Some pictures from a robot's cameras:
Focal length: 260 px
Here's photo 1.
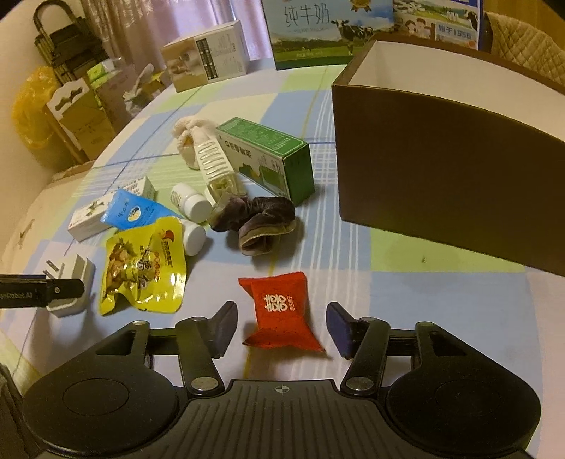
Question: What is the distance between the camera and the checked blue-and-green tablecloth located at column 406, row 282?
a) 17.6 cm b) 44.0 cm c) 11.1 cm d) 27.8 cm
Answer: a

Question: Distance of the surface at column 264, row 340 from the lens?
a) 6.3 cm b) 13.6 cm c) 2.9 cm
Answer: b

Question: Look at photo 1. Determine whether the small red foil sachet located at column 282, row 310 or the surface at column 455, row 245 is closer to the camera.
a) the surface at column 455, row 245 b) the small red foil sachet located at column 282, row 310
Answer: b

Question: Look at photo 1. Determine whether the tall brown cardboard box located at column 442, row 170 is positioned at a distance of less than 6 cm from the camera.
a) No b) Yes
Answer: a

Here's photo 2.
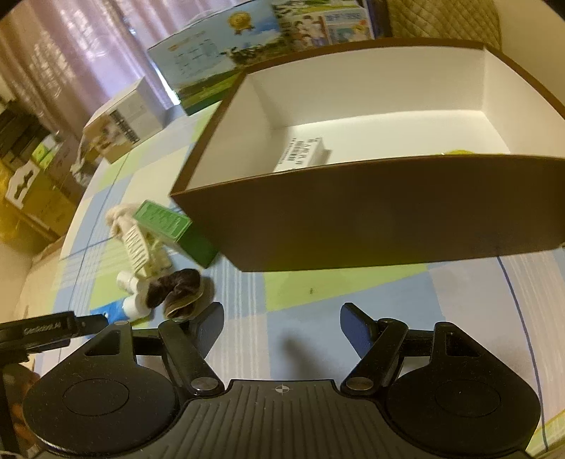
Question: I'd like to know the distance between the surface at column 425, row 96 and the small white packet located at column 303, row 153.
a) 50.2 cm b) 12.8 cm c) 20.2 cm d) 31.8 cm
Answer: c

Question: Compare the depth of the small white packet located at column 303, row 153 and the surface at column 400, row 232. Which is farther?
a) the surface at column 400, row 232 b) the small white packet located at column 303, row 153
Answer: b

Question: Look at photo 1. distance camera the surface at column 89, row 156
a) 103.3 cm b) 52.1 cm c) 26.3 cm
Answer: a

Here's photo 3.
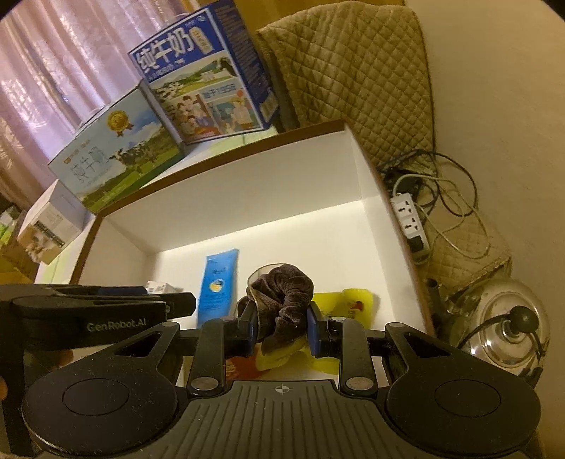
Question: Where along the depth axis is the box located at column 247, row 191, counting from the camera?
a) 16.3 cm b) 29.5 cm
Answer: b

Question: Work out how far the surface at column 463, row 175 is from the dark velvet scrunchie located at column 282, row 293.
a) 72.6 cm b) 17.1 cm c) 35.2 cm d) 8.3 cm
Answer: a

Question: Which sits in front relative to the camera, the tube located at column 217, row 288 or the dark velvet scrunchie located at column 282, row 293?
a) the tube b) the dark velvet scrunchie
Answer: b

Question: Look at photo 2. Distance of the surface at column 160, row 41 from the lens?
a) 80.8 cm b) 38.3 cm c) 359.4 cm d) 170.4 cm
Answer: b

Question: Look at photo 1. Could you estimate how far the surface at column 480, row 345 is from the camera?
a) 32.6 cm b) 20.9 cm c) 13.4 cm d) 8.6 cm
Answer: c

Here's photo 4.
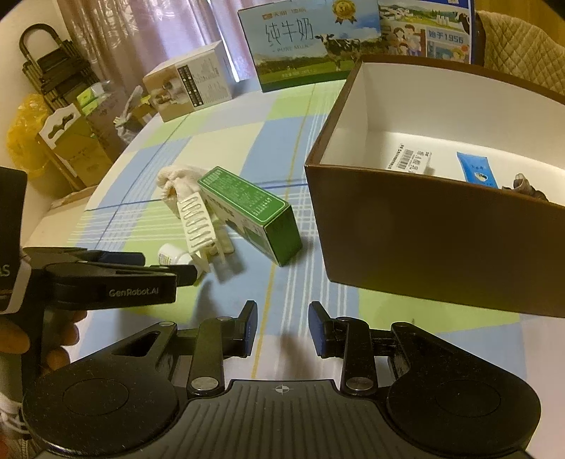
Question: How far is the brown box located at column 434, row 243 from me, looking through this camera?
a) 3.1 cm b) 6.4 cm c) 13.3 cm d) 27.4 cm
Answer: c

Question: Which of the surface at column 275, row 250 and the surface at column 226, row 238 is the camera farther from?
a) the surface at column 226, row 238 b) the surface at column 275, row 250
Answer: a

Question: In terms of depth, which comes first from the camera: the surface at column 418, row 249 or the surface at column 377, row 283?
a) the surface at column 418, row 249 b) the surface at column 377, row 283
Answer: a

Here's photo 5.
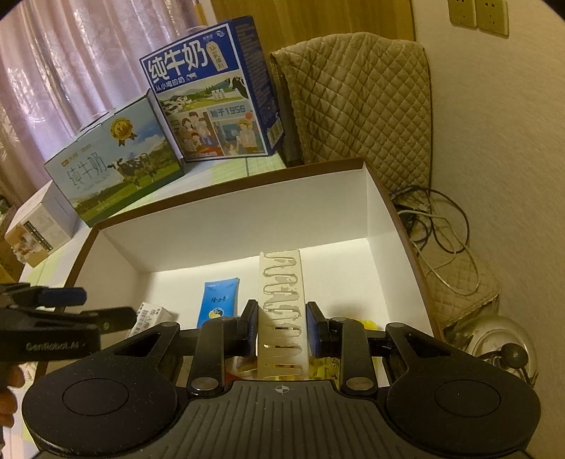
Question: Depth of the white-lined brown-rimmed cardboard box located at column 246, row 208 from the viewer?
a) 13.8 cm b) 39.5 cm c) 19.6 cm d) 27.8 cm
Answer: d

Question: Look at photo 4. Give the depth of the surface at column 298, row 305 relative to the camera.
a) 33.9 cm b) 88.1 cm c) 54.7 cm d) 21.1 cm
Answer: d

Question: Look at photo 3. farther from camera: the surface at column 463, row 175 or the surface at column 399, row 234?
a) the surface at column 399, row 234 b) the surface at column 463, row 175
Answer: b

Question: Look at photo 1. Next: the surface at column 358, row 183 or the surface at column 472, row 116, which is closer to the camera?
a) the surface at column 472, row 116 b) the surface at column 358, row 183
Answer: a

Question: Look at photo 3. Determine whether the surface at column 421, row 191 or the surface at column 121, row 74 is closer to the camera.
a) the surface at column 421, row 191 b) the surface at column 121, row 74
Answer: a

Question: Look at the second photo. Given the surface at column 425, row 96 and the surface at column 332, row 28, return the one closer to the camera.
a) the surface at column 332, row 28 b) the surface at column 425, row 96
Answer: b

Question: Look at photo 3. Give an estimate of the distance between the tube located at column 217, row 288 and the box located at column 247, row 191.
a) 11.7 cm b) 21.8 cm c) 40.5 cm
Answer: a

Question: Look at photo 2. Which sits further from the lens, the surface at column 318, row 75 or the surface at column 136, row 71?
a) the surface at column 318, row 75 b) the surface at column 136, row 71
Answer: b

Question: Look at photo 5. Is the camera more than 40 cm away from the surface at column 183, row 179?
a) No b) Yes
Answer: b

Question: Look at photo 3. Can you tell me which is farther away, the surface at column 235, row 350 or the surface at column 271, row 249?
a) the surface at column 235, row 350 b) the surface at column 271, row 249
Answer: b

